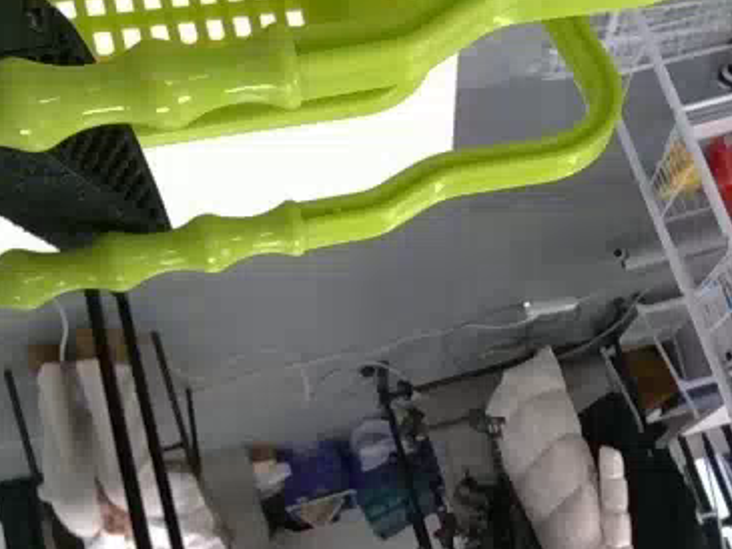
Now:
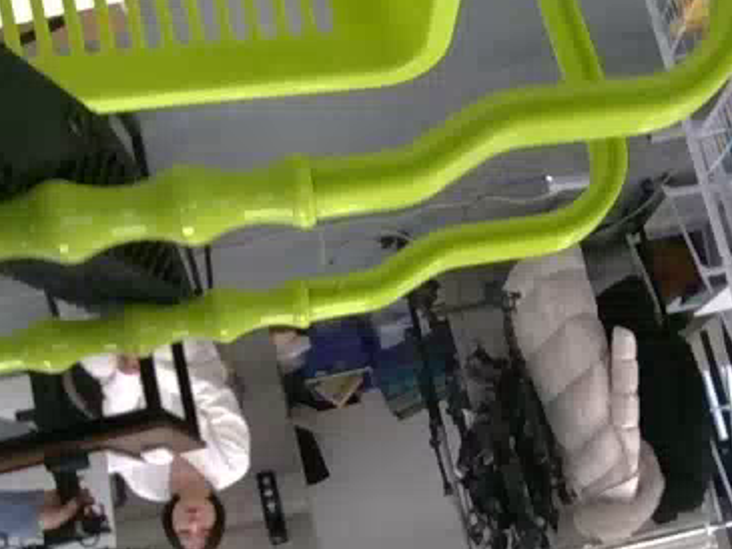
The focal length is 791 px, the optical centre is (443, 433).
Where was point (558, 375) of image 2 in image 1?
[547, 496]
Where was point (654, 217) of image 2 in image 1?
[628, 332]
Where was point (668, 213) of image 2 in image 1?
[642, 327]
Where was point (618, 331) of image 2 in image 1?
[605, 451]
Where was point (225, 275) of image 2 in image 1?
[206, 412]
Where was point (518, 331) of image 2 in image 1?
[504, 455]
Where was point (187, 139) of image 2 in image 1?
[172, 294]
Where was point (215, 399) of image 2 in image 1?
out of view
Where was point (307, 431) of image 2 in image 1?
out of view
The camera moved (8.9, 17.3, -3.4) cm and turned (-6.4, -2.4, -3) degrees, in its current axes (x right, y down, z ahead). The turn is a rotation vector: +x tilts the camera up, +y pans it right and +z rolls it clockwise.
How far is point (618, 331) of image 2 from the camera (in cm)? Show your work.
In image 1: (605, 451)
Lens distortion: small
Corrected for the turn = (605, 451) rotated by (6.4, 2.4, 3) degrees = (642, 372)
Shift in y = 372 − 331 = 41 px
Pixels from centre = 372 − 433 = -61 px
Depth = (focal length × move down − pixels from centre × move ahead) ÷ shift = (791 × 17.3 − (-61) × (-3.4)) ÷ 41 = (13684.3 − 207.4) ÷ 41 = 13476.9 ÷ 41 = 328.7 cm
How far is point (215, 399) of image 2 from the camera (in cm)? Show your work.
In image 1: out of view, so can't triangulate
Estimated depth ≈ 263.2 cm
